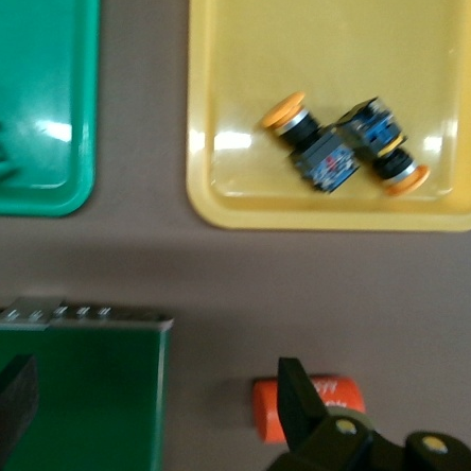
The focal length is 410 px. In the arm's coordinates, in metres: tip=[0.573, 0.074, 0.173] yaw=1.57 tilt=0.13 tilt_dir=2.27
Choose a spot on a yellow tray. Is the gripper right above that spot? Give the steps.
Yellow tray: at (417, 35)
Where the gripper would land: (151, 284)
Gap right in the picture ~ 0.230 m
Gap up in the picture ~ 0.209 m
Picture right, in the arm's axes = (cos(yaw), sin(yaw)) = (cos(1.57), sin(1.57)) = (0.001, 1.000)
Picture up, in the arm's axes = (-sin(yaw), cos(yaw)) = (-1.000, 0.001)
Move = gap right * picture right + gap up * picture up = 0.230 * (0.001, 1.000) + 0.209 * (-1.000, 0.001) = (-0.209, 0.230) m
Target = tip + move = (0.573, 0.074) + (-0.209, 0.230) = (0.364, 0.304) m
Distance to move = sqrt((-0.209)**2 + 0.230**2) = 0.311 m
Lined up (within 0.02 m)? 0.311 >= 0.02, so no
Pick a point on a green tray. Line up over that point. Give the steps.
Green tray: at (14, 24)
Where the gripper would land: (151, 284)
Gap right in the picture ~ -0.104 m
Gap up in the picture ~ 0.206 m
Picture right, in the arm's axes = (cos(yaw), sin(yaw)) = (cos(1.57), sin(1.57)) = (0.001, 1.000)
Picture up, in the arm's axes = (-sin(yaw), cos(yaw)) = (-1.000, 0.001)
Move = gap right * picture right + gap up * picture up = -0.104 * (0.001, 1.000) + 0.206 * (-1.000, 0.001) = (-0.206, -0.104) m
Target = tip + move = (0.573, 0.074) + (-0.206, -0.104) = (0.367, -0.030) m
Distance to move = sqrt((-0.206)**2 + (-0.104)**2) = 0.231 m
Lined up before the move (within 0.02 m)? 0.231 >= 0.02, so no
